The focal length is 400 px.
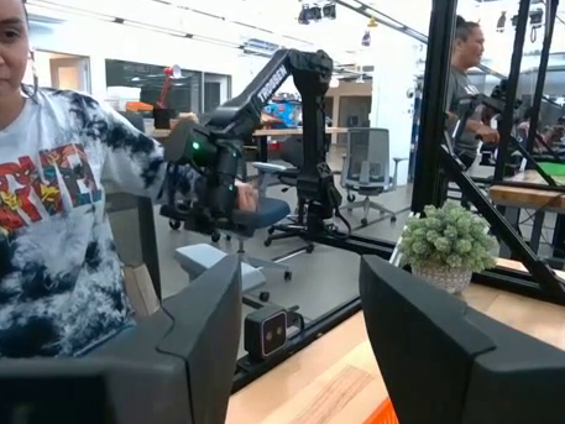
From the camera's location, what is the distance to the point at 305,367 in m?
0.407

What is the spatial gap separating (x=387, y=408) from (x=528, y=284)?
1.267 feet

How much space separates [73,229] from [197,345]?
1.846 ft

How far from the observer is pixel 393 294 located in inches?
3.39

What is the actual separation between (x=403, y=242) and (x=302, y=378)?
11.88 inches

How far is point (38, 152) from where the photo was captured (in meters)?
0.509

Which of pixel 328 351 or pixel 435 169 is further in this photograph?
pixel 435 169

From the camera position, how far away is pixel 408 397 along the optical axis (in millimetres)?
80

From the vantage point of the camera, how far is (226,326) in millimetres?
79

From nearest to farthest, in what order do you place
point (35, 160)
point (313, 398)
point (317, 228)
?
point (313, 398)
point (35, 160)
point (317, 228)

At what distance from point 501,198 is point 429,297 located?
1.984m

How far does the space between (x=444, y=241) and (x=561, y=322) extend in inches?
7.14

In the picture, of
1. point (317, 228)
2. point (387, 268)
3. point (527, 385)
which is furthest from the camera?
point (317, 228)

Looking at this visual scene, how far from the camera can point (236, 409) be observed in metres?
0.340

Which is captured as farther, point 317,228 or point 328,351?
point 317,228

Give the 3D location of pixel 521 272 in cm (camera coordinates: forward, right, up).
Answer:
(64.3, 37.6, -9.5)

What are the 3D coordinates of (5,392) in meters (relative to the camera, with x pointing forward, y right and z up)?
(0.033, -0.023, -0.015)

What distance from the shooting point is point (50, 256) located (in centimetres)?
52.3

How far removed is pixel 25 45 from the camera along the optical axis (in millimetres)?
452

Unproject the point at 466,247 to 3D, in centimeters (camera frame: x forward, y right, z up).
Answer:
(55.6, 25.1, -4.9)

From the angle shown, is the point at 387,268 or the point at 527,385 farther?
the point at 387,268

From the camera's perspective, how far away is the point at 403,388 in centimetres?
8.2

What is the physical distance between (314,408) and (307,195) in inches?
21.10
